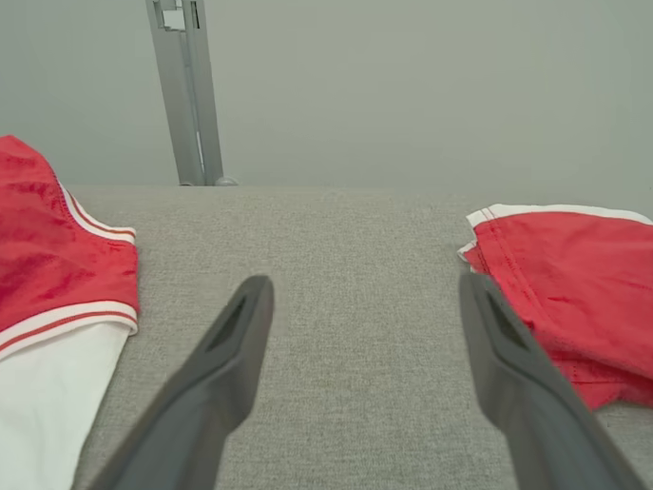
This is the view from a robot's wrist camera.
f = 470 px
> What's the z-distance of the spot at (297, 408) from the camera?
Estimated at 229 mm.
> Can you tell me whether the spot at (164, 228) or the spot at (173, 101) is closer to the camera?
The closer one is the spot at (164, 228).
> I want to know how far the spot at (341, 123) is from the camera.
About 735 mm from the camera.
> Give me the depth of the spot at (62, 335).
Roughly 249 mm.
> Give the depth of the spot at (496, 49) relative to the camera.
That's 668 mm.
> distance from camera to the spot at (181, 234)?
I'd say 364 mm.
